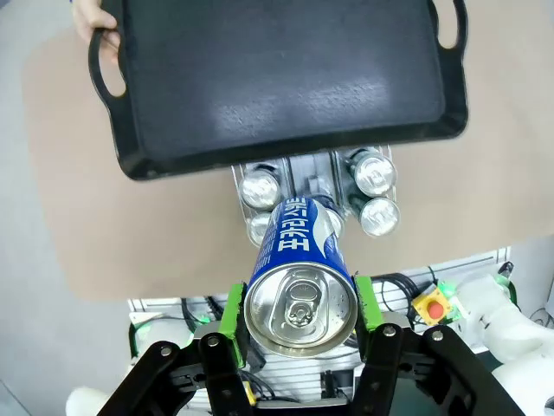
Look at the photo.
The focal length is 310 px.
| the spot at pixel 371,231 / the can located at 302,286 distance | 280 mm |
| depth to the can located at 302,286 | 127 mm |
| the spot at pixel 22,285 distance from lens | 1771 mm |
